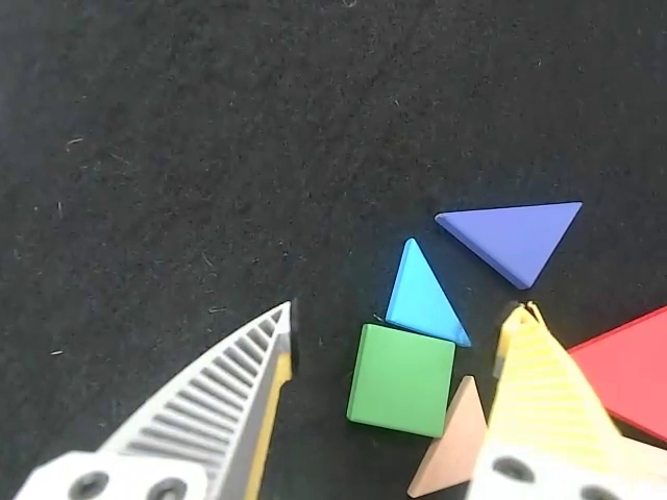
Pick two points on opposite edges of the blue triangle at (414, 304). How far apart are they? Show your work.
True size ≈ 2.6 cm
Opposite edges: (385, 321), (443, 289)
Size in the image = √((443 - 385)² + (321 - 289)²) = 66 px
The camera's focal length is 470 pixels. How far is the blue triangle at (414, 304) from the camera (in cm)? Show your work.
Depth = focal length · true size / size in the image = 470 · 2.6 / 66 = 18.5 cm
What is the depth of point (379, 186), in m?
0.197
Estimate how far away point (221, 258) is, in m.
0.179
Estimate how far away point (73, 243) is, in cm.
17.1
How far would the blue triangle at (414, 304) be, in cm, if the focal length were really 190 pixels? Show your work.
Depth = focal length · true size / size in the image = 190 · 2.6 / 66 = 7.5 cm
